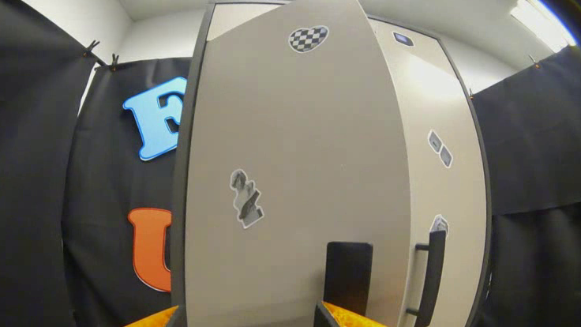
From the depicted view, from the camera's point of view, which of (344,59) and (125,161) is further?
(125,161)

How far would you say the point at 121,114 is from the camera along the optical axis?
750 mm

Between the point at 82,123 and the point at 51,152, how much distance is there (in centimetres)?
19.5

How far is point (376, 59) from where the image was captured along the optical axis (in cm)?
23.0

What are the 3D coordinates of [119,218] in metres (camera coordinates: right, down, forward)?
(-0.538, 0.182, 0.648)

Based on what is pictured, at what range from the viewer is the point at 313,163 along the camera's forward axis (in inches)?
9.23

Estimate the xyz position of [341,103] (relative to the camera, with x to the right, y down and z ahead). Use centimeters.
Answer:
(5.0, -6.6, 23.6)

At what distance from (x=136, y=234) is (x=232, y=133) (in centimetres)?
62.0

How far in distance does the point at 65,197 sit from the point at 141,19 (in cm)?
153.7

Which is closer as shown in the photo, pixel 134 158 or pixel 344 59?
pixel 344 59

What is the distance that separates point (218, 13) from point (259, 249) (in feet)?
1.521

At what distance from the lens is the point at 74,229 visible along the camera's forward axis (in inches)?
22.40

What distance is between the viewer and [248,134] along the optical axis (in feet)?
0.896

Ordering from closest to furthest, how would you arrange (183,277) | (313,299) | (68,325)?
(313,299)
(183,277)
(68,325)

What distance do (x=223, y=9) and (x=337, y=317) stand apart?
0.548 meters

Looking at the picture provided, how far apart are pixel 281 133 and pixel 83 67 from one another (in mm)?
932

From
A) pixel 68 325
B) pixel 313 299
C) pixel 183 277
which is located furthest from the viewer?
pixel 68 325

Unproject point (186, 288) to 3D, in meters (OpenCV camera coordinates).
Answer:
(-0.126, 0.173, 0.255)

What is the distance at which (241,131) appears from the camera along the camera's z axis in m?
0.278

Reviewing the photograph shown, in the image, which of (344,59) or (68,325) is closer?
(344,59)

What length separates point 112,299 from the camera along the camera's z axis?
54.5 centimetres

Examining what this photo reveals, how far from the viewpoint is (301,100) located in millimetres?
256

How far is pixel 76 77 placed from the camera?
622 mm
